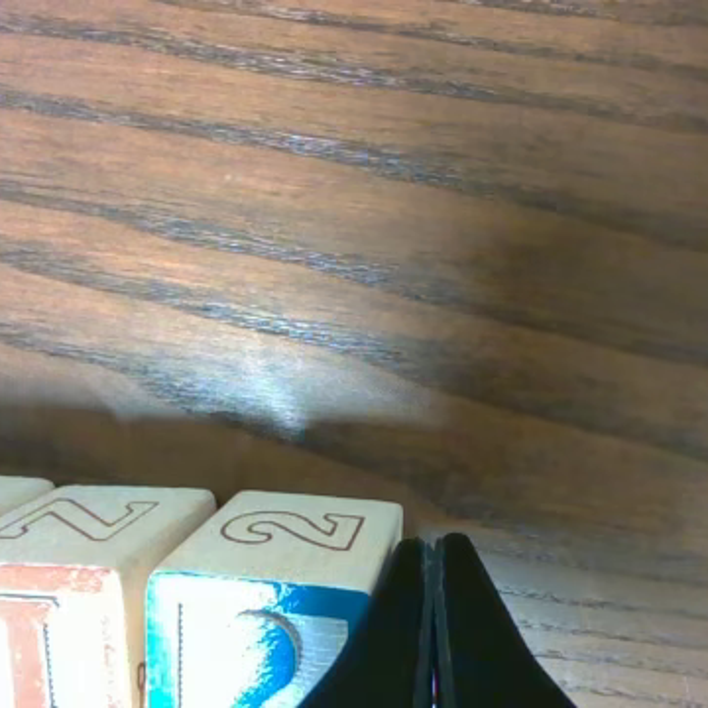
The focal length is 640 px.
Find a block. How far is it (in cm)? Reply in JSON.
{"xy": [258, 592], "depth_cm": 7.7}
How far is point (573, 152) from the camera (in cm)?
9.8
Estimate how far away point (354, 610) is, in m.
0.077
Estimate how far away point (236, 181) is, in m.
0.104
